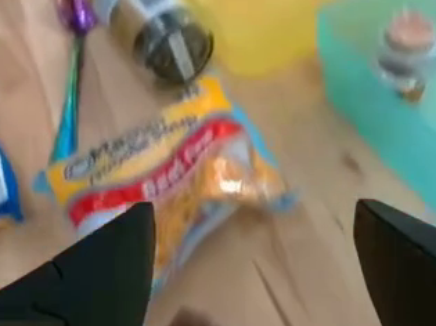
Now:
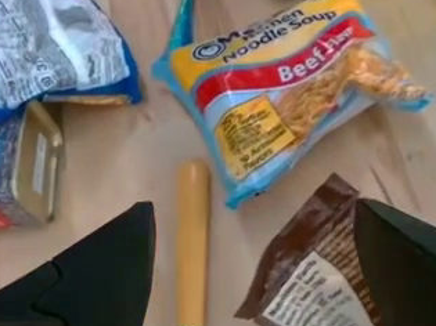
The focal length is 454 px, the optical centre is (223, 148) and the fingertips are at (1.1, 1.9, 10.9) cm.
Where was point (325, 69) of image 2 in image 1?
[185, 181]
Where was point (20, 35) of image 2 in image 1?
out of view
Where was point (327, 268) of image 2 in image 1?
out of view
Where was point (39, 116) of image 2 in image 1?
out of view
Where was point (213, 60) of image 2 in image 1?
[81, 179]
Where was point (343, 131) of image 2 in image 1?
[225, 231]
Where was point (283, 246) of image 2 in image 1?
out of view
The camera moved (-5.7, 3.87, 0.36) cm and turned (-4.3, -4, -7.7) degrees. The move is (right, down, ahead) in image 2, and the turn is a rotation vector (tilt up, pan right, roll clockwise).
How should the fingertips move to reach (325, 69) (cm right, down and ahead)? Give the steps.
In image 1: (185, 181)
Lens distortion: small
Corrected for the turn = (185, 181) rotated by (4.3, 4, 7.7) degrees = (215, 144)
Parallax in x = 215 - 325 = -110 px
Pixels from centre = 215 - 223 = -8 px
Depth = (focal length · move right - pixels from centre · move ahead) / parallax = (454 · (-5.7) - (-8) · 0.36) / (-110) = (-2587.8 - (-2.88)) / (-110) = -2584.92 / (-110) = 23.5 cm
Right of the camera = (x - centre x) · depth / focal length = (325 - 223) · 23.5 / 454 = 5.3 cm
Down from the camera = (y - centre y) · depth / focal length = (69 - 148) · 23.5 / 454 = -4.1 cm
Offset = (right, down, depth) - fingertips = (5.3, -4.1, 23.5) - (1.1, 1.9, 10.9) = (4.2, -6.0, 12.6) cm
Between the fingers? no
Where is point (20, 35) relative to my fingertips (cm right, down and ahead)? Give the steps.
In image 1: out of view, so can't triangulate
Depth by eye ≈ 27.2 cm
Right of the camera = (x - centre x) · depth / focal length = (20 - 223) · 27.2 / 454 = -12.2 cm
Down from the camera = (y - centre y) · depth / focal length = (35 - 148) · 27.2 / 454 = -6.8 cm
Offset = (right, down, depth) - fingertips = (-12.2, -6.8, 27.2) - (1.1, 1.9, 10.9) = (-13.3, -8.7, 16.3) cm
Between the fingers? no
